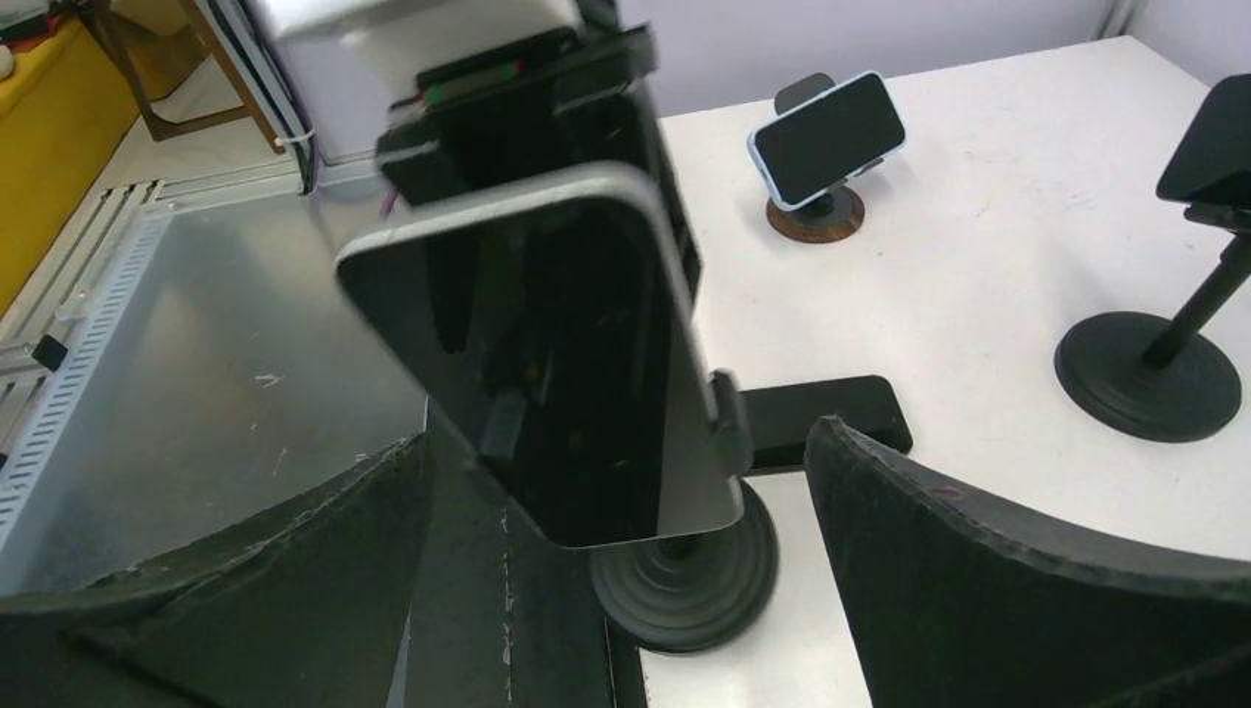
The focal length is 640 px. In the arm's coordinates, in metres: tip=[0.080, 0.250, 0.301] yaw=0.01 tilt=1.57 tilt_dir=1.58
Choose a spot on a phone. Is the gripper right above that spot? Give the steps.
Phone: pixel (570, 354)
Going straight down, the gripper lands at: (679, 702)
Offset right in the image ≈ -0.010 m
Offset up in the image ≈ 0.015 m
Image right, in the arm's axes = (cos(yaw), sin(yaw)) = (cos(0.01), sin(0.01)) = (1.000, 0.010)
Image up, in the arm's axes = (-sin(yaw), cos(yaw)) = (-0.010, 1.000)
Move = offset right · image right + offset up · image up = -0.010 · (1.000, 0.010) + 0.015 · (-0.010, 1.000) = (-0.010, 0.015) m
Target = tip + move = (0.080, 0.250) + (-0.010, 0.015) = (0.070, 0.265) m
Length of the move = √((-0.010)² + 0.015²) = 0.018 m
Lined up (within 0.02 m)? 0.018 < 0.02, so yes
